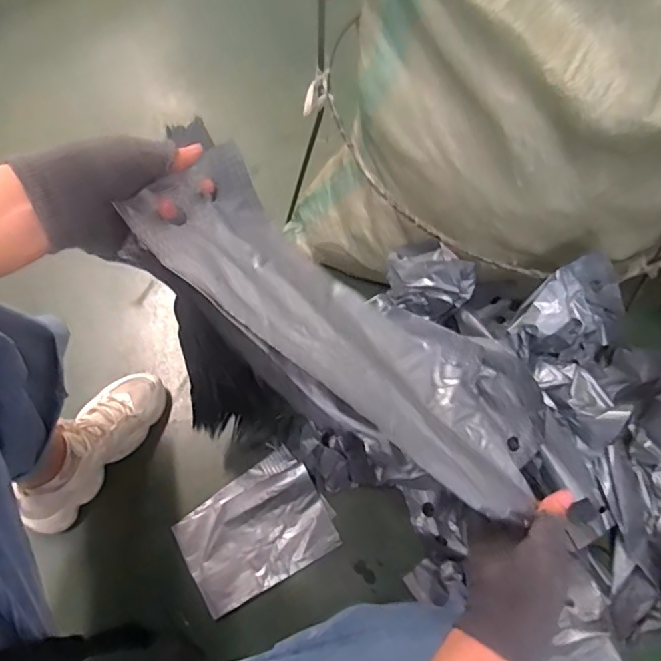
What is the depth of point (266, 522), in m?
0.74
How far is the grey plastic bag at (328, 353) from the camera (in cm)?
44.1
